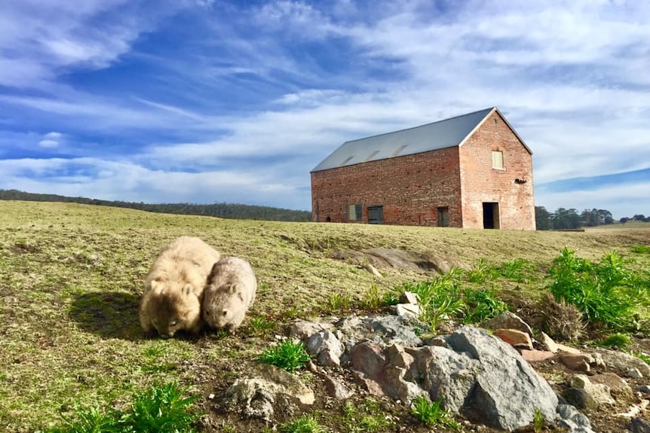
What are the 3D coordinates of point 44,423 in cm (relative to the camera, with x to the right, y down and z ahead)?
(-213, 158, 365)

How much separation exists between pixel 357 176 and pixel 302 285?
3203 cm

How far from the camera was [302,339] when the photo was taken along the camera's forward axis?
18.0ft

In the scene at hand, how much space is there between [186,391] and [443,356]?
2.47 metres

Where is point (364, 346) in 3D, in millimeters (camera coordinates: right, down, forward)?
(416, 1364, 5043)

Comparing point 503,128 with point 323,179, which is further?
point 323,179

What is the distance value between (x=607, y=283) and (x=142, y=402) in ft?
30.2

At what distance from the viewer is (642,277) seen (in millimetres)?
12219

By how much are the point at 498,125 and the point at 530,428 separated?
34.4 m

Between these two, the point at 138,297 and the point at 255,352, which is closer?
the point at 255,352

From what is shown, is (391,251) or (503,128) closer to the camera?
(391,251)

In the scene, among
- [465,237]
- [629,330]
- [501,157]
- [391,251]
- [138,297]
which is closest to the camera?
[138,297]

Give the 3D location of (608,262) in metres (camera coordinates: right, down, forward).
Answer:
(6.65, 1.08, 11.23)

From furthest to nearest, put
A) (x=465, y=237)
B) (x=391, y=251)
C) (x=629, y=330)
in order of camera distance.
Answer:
(x=465, y=237)
(x=391, y=251)
(x=629, y=330)

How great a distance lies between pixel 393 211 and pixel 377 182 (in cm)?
287

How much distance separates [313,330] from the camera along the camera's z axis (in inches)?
221

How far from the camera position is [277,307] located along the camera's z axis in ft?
21.7

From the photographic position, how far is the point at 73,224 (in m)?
13.0

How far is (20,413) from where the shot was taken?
12.3 feet

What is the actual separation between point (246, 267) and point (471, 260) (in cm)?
872

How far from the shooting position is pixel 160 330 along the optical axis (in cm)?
542

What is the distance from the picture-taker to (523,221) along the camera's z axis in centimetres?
3631

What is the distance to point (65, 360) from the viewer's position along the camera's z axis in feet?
15.5
